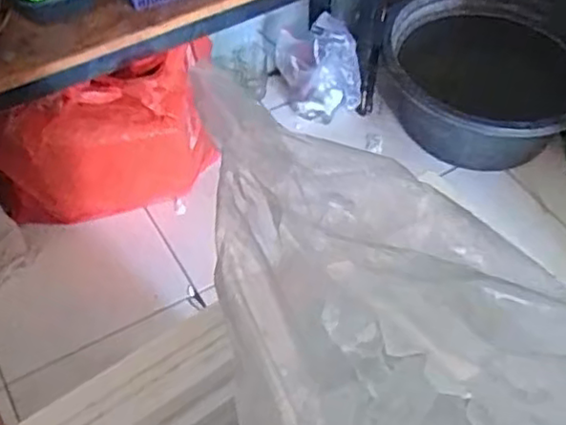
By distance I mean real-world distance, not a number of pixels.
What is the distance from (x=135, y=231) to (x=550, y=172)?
3.224 ft

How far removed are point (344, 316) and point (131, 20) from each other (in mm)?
922

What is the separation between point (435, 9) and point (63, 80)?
1.04m

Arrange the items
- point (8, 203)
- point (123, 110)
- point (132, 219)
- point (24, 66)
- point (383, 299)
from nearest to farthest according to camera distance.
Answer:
point (383, 299) → point (24, 66) → point (123, 110) → point (8, 203) → point (132, 219)

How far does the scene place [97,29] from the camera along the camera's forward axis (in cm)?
117.7

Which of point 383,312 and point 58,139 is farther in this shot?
point 58,139

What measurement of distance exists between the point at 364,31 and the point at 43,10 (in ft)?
2.50

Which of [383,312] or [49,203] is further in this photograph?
[49,203]

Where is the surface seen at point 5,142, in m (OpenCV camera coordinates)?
(-0.514, -0.128, 1.284)

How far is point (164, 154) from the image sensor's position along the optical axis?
138.4cm

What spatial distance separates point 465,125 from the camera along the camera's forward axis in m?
1.48

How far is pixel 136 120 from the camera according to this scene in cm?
127.8

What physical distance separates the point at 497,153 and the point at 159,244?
78.9 centimetres

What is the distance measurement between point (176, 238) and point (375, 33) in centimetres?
66.6

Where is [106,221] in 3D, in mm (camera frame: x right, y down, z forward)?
(-401, 21, 1566)

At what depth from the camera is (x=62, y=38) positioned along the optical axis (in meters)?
1.17

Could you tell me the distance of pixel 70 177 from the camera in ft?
4.41

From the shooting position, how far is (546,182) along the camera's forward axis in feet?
5.25

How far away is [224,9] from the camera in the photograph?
1258 mm

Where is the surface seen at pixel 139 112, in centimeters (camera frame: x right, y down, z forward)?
(-26.3, -18.4, 127.2)

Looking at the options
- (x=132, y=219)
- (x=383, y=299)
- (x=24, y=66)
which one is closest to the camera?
(x=383, y=299)

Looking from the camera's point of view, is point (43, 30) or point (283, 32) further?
point (283, 32)

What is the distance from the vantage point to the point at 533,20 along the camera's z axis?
68.53 inches
